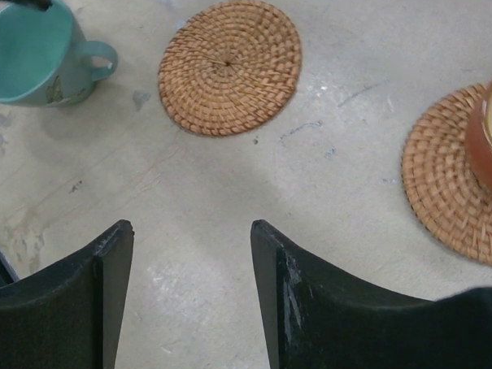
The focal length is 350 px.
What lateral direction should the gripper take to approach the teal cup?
left

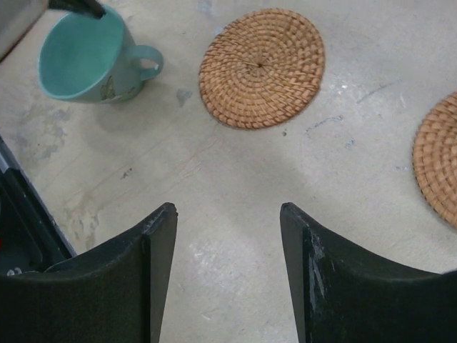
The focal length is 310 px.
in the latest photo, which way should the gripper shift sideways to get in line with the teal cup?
left

